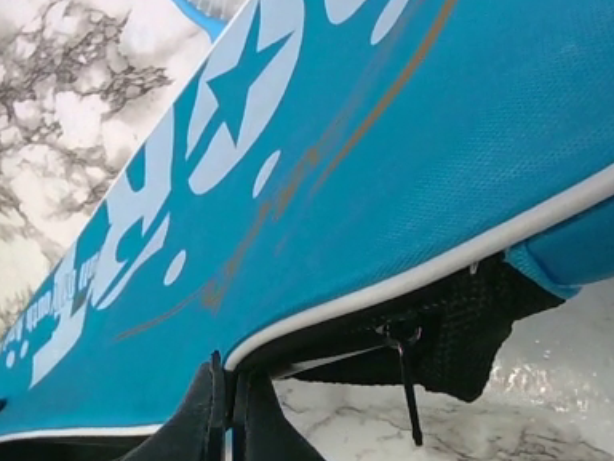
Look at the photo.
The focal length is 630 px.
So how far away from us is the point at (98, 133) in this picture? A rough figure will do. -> 43 cm
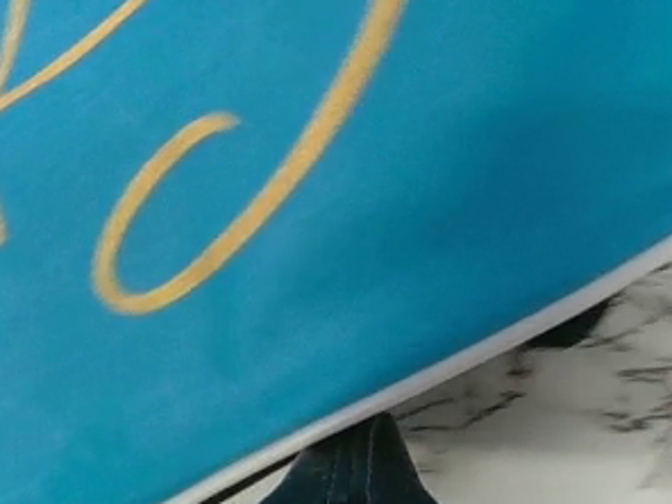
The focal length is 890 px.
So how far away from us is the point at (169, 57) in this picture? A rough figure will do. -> 13 cm
